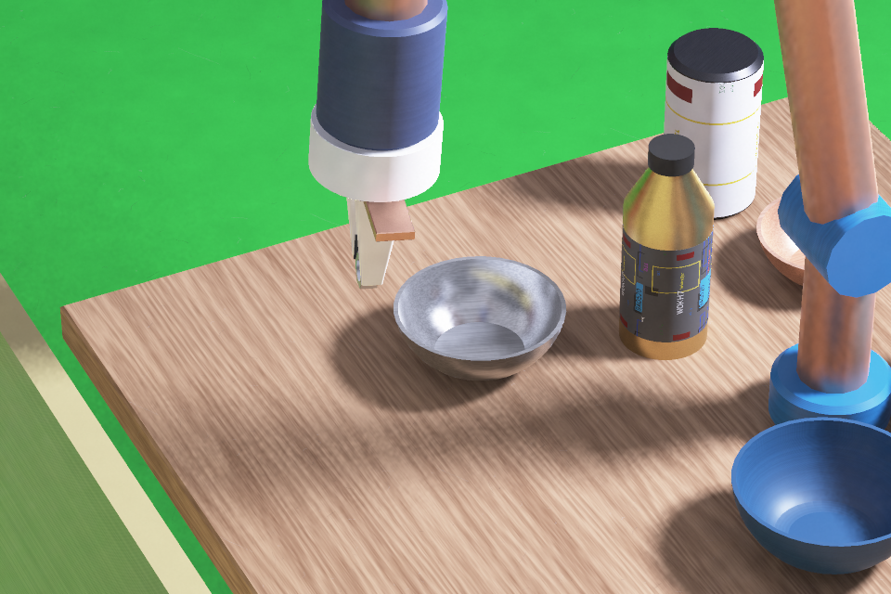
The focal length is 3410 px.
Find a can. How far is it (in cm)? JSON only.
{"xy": [717, 110], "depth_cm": 232.8}
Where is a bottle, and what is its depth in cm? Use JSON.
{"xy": [666, 254], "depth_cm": 220.9}
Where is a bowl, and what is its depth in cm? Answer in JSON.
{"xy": [479, 316], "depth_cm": 228.9}
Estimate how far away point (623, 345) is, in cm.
227.4
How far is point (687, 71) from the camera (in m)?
2.32
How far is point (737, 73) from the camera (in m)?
2.32
